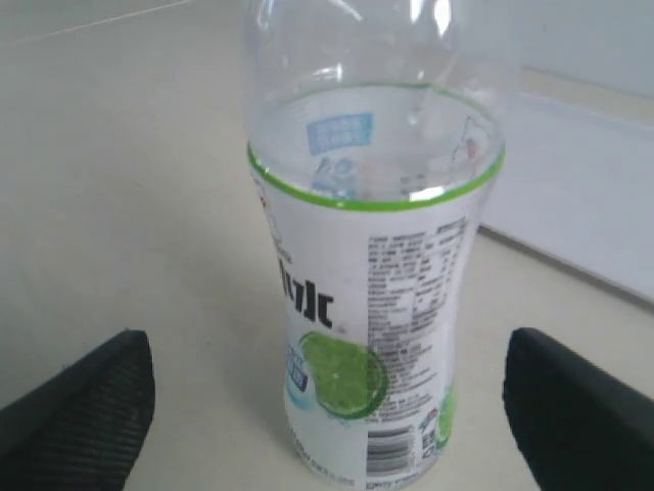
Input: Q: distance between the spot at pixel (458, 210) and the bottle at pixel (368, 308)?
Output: Looks like 39mm.
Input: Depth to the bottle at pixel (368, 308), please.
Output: It's 142mm away.
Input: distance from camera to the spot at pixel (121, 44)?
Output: Somewhere near 699mm.
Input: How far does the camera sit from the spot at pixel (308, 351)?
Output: Somewhere near 170mm.
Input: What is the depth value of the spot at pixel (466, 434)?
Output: It's about 227mm away.
